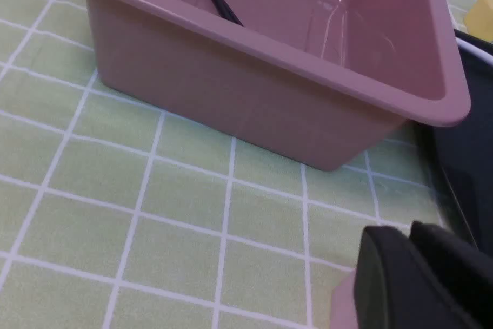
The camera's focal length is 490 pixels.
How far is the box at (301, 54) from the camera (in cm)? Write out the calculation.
Actual span: about 21.0 cm
Endpoints: (95, 54), (459, 54)
Apparent span = 459 - 95 = 364 px
Depth = focal length * actual span / apparent span = 490 * 21.0 / 364 = 28.3 cm
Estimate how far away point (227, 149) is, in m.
0.300
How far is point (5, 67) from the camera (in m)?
0.288
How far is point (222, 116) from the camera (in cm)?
29.2
